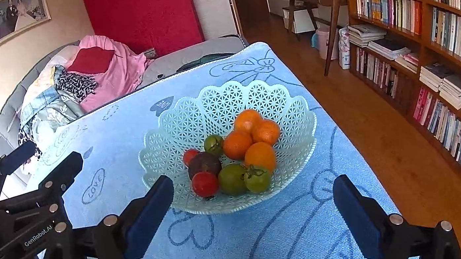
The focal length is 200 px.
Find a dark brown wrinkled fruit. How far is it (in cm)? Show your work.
Pixel: (204, 161)
Endpoints: (188, 166), (220, 162)
Span in the image = sqrt((220 - 188)^2 + (166 - 162)^2) = 32 px
True span ≈ 3.9 cm
Distance = focal length * true span / span in the image = 200 * 3.9 / 32 = 24.4 cm
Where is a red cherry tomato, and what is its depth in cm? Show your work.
Pixel: (204, 182)
Endpoints: (205, 171), (205, 197)
Span in the image = 197 - 171 = 26 px
True span ≈ 2.7 cm
Distance = focal length * true span / span in the image = 200 * 2.7 / 26 = 20.8 cm
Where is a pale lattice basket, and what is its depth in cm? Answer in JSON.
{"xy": [184, 126], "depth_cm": 29.8}
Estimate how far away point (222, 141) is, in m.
0.259
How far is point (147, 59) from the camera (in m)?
2.087
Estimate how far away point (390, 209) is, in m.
0.166
